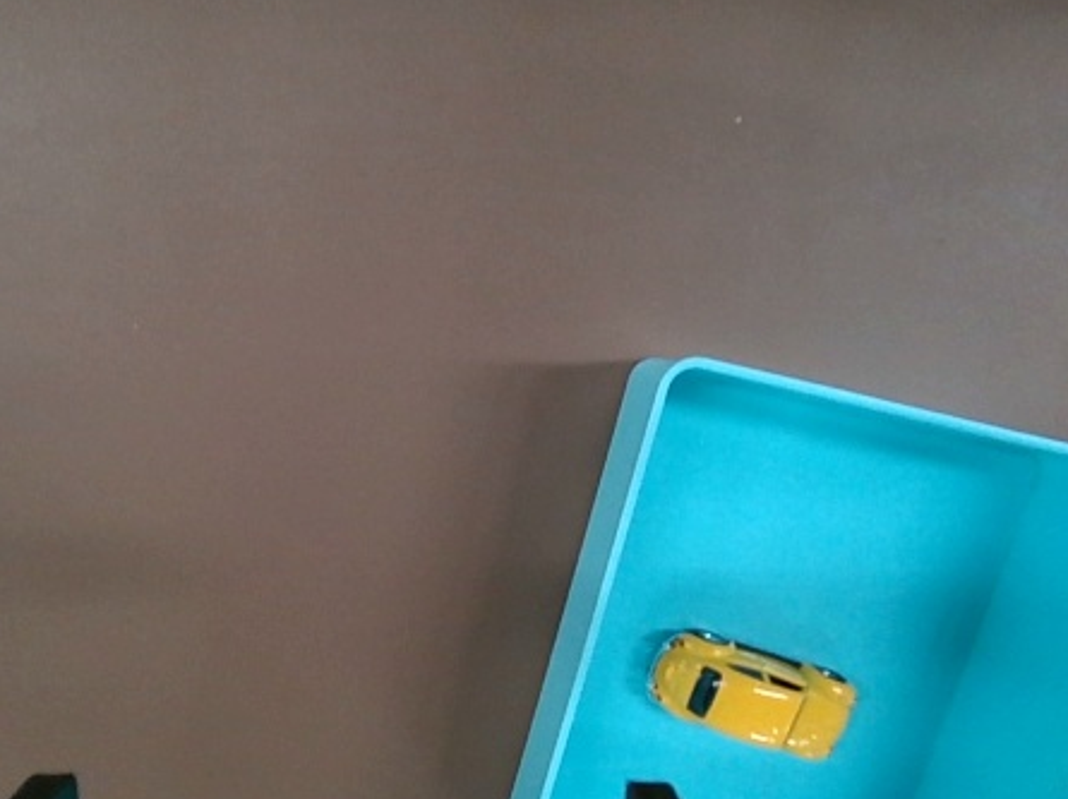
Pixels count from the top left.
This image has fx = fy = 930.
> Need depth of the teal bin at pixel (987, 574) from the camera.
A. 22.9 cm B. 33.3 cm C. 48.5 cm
C.
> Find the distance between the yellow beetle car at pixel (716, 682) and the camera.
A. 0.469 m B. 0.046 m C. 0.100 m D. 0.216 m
A.
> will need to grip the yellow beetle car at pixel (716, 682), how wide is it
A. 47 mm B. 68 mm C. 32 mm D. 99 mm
A.
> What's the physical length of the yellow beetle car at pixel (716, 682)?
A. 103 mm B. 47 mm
A.
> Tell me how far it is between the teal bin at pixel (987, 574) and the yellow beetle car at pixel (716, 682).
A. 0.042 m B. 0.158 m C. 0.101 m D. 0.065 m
B.
